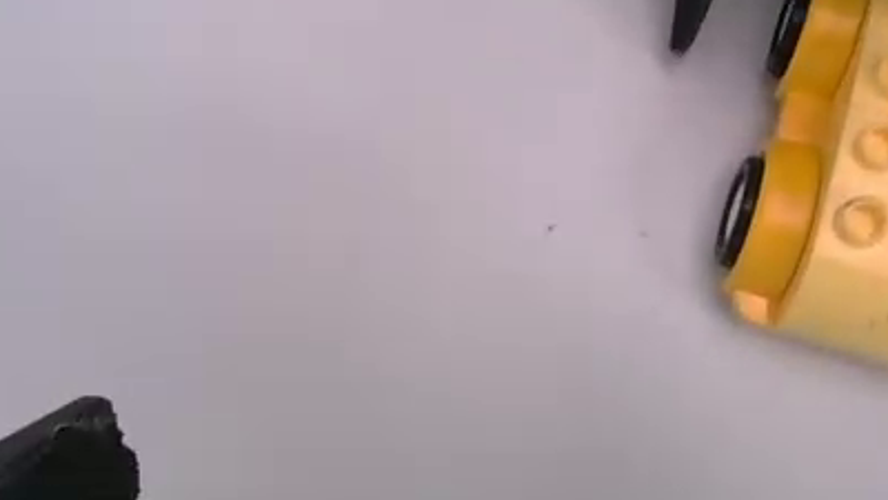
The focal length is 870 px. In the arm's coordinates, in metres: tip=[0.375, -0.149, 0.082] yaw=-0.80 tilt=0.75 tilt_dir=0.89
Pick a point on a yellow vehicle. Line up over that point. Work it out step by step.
Yellow vehicle: at (869, 234)
Going straight down, the gripper lands at: (601, 418)
Gap right in the picture ≈ 0.057 m
Gap up in the picture ≈ 0.035 m
Picture right, in the arm's axes = (cos(yaw), sin(yaw)) = (cos(-0.80), sin(-0.80)) = (0.697, -0.717)
Picture up, in the arm's axes = (-sin(yaw), cos(yaw)) = (0.717, 0.697)
Move = gap right × picture right + gap up × picture up = 0.057 × (0.697, -0.717) + 0.035 × (0.717, 0.697) = (0.065, -0.016) m
Goal = tip + move = (0.375, -0.149) + (0.065, -0.016) = (0.440, -0.165) m
Distance to move = √(0.065² + (-0.016)²) = 0.067 m
Lined up before the move (within 0.02 m)? 0.067 ≥ 0.02, so no
